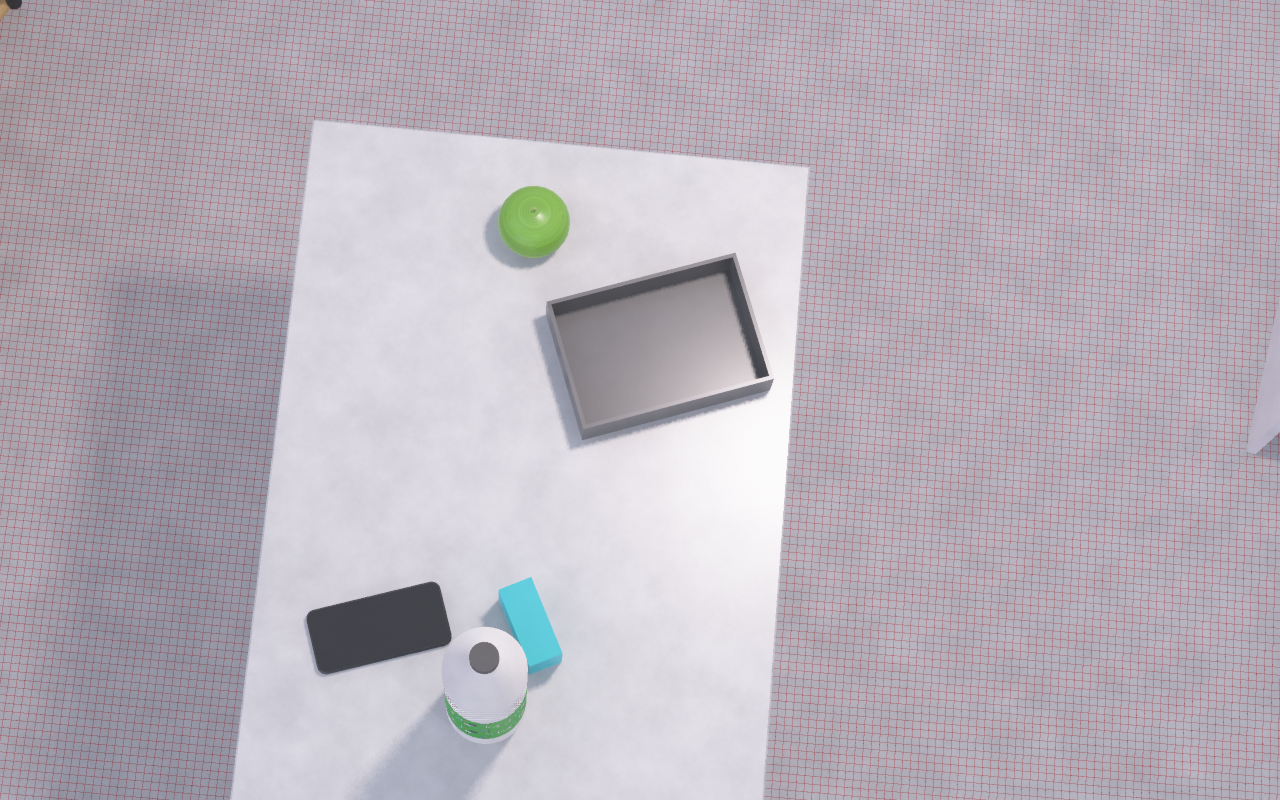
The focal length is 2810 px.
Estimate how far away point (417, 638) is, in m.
3.094
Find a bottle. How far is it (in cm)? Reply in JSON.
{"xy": [485, 684], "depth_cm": 281.7}
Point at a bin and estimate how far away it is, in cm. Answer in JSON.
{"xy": [659, 346], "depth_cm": 319.7}
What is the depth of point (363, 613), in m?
3.098
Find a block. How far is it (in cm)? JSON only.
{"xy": [530, 624], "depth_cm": 305.4}
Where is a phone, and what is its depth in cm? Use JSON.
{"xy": [378, 627], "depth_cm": 309.5}
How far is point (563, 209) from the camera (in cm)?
317.3
